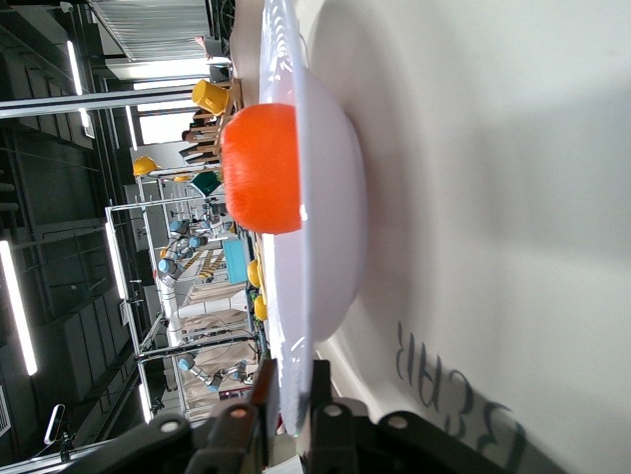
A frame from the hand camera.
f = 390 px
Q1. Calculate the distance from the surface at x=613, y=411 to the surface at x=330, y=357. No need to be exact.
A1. 27 centimeters

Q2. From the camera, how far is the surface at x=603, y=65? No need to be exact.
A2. 6 centimeters

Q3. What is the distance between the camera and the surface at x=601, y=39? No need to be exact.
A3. 6 centimeters

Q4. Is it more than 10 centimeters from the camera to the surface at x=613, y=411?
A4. no

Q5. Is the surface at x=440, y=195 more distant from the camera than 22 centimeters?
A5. no

